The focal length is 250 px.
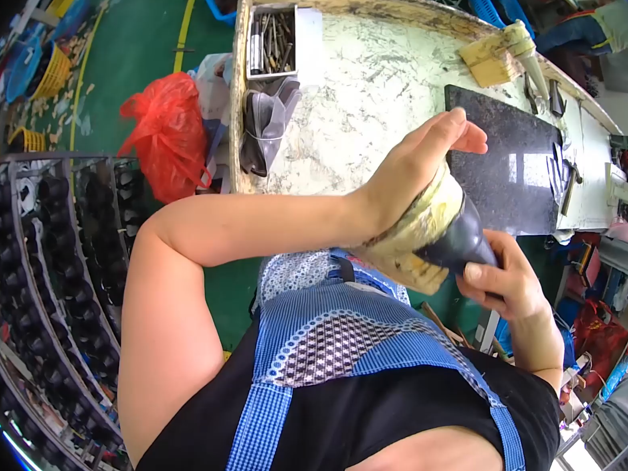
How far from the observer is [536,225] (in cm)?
51.0

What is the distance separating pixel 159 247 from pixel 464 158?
572 mm

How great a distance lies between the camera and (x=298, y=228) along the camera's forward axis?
197 millimetres

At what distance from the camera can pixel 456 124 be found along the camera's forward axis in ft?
0.468

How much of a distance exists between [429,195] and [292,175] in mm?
354

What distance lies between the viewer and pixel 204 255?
206 millimetres

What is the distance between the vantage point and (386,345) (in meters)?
0.198

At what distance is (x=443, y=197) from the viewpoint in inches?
6.20

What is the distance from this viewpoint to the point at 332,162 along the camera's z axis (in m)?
0.474

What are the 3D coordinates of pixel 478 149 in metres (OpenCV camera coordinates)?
(0.158, -0.083, 0.192)

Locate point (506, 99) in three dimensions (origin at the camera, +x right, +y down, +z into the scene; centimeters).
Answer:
(49.9, -35.8, 43.3)

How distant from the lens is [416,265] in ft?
0.778

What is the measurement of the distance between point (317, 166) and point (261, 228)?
307 millimetres

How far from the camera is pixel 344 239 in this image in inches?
7.67

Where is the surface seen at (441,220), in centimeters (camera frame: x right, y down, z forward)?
(9.1, -1.1, 16.2)
